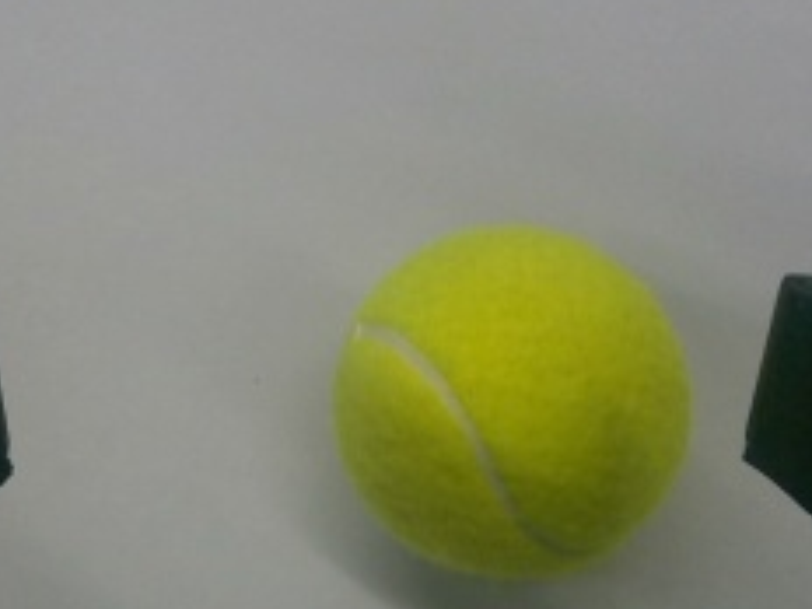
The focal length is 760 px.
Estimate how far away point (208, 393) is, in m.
0.20
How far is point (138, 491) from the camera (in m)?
0.19
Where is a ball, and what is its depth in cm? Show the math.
Pixel: (516, 404)
Edges: (386, 278), (636, 528)
Apparent size = √((636 - 386)² + (528 - 278)²) = 354 px
Physical size ≈ 6.0 cm
Depth = focal length · physical size / apparent size = 760 · 6.0 / 354 = 12.9 cm
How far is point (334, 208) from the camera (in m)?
0.22
